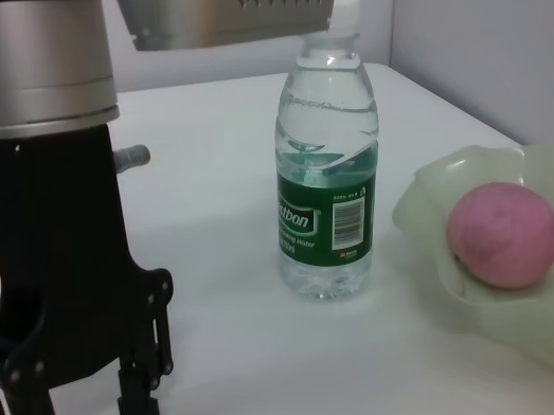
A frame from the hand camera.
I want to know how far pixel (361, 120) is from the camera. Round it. Looks like 35 cm.
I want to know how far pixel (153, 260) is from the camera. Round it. Looks like 44 cm.
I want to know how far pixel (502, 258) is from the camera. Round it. Looks like 38 cm.
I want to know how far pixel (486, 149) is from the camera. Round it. Looks like 46 cm.
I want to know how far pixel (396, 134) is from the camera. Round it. Looks like 62 cm.
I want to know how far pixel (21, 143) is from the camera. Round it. Looks like 22 cm.
